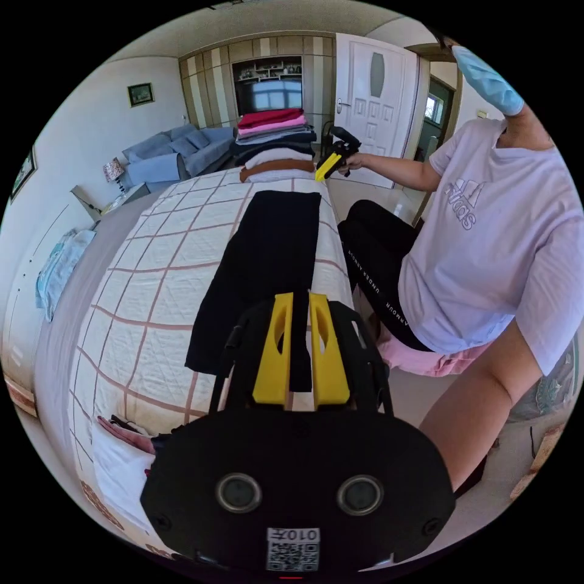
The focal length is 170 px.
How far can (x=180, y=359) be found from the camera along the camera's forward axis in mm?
320

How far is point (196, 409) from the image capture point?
0.872ft

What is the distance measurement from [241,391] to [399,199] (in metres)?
2.78

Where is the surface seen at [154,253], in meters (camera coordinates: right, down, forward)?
(-0.532, -0.170, 0.508)

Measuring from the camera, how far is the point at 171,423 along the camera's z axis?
244 mm

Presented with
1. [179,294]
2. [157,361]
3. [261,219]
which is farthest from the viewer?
[261,219]

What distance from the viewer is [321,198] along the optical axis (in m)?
0.63

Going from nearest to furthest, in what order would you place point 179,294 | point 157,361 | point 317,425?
point 317,425 → point 157,361 → point 179,294

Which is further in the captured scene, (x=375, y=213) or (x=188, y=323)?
(x=375, y=213)

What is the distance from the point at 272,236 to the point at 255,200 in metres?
0.23

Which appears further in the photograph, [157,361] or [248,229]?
[248,229]

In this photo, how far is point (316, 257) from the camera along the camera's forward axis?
46.1cm

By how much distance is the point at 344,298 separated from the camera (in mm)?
426

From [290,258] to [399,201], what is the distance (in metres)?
2.37

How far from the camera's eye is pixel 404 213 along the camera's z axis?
1704 mm

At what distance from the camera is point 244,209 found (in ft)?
1.96

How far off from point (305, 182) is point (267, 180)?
19.0 centimetres

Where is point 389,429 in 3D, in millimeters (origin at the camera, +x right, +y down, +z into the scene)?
(33, 46, 43)

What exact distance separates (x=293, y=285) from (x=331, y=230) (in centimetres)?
29.4

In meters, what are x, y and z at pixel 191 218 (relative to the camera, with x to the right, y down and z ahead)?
(-0.435, -0.340, 0.603)

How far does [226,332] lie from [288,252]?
260 mm

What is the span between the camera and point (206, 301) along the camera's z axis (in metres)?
0.38

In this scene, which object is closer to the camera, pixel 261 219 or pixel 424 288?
pixel 424 288
